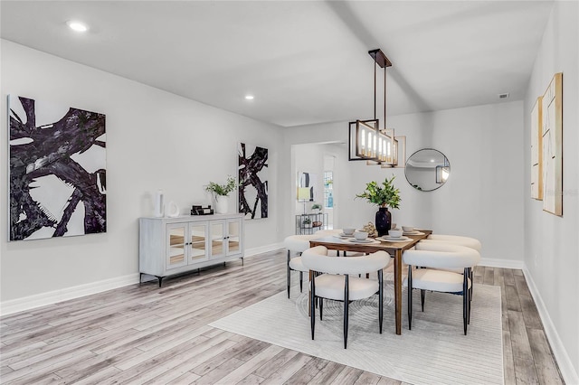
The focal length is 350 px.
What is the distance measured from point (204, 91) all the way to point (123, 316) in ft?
9.94

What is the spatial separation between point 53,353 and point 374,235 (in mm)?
2880

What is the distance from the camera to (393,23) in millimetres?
2865

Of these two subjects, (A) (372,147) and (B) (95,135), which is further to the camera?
(B) (95,135)

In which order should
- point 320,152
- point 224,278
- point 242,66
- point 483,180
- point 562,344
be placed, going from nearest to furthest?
point 562,344, point 242,66, point 224,278, point 483,180, point 320,152

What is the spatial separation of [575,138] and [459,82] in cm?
270

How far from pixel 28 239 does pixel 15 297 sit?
0.57 m

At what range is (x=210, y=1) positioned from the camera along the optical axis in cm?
260

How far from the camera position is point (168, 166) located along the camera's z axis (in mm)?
4895

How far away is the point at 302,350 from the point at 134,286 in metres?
2.65

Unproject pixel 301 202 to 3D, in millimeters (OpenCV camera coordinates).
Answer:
(313, 267, 8945)

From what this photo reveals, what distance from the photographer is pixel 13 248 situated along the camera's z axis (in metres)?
3.34

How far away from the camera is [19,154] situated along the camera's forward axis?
131 inches

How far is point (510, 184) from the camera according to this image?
5.40 metres

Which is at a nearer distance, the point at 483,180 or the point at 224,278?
the point at 224,278

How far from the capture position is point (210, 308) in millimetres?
3475

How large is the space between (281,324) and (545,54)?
331 centimetres

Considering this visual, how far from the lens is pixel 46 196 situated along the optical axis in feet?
11.6

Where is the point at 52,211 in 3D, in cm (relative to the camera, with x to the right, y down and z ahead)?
(-243, 19, 357)

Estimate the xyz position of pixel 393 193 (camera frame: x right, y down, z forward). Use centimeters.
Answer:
(107, 1, 358)

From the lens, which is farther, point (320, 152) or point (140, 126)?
point (320, 152)

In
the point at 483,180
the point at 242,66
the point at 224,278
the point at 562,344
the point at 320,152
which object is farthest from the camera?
the point at 320,152

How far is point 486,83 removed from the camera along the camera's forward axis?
446cm
